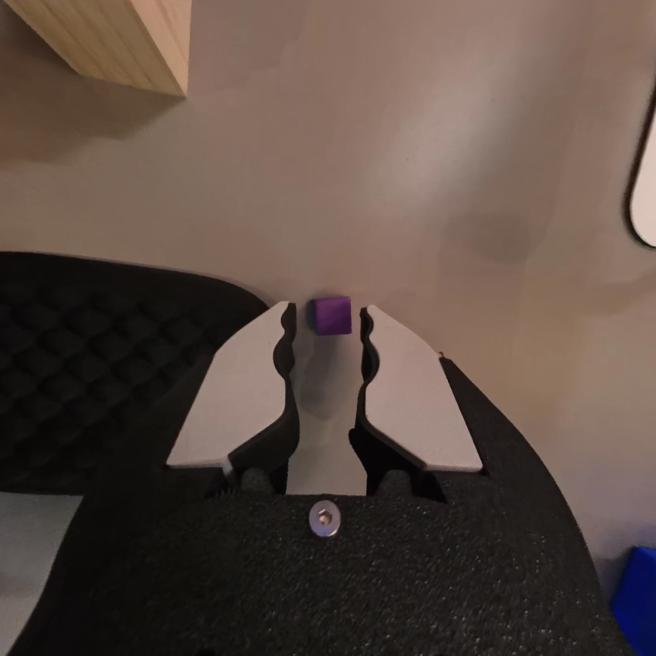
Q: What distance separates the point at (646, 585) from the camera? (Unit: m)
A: 0.204 meters.
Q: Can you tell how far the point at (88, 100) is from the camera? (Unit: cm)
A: Its depth is about 13.8 centimeters.
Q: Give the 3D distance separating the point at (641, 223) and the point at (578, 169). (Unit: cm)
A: Straight line: 5.6 centimeters.
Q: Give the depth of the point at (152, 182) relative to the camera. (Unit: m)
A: About 0.147 meters.
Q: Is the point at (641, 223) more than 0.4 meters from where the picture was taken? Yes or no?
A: no
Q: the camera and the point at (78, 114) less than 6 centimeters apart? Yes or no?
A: no
